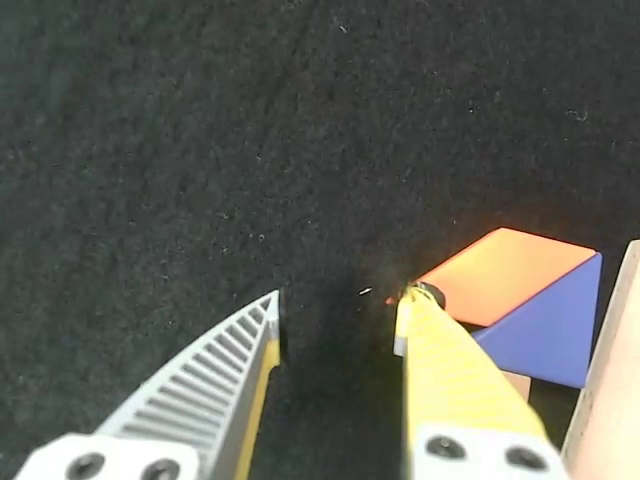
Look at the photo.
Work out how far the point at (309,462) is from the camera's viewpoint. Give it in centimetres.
14.6 centimetres
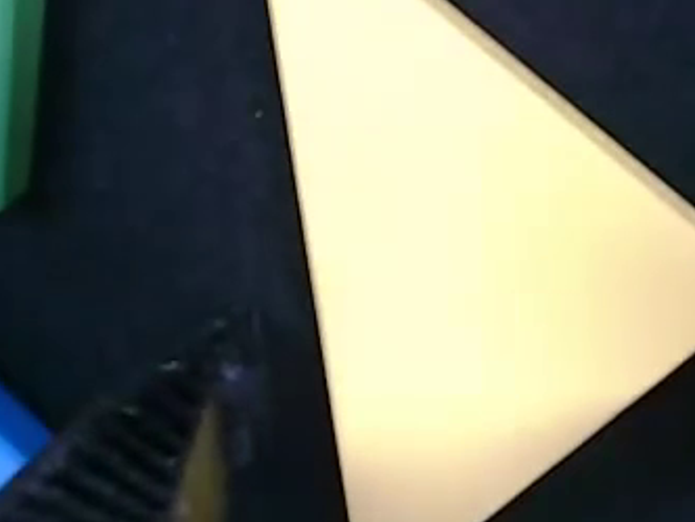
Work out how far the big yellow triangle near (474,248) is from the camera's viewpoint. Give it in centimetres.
10.8 centimetres
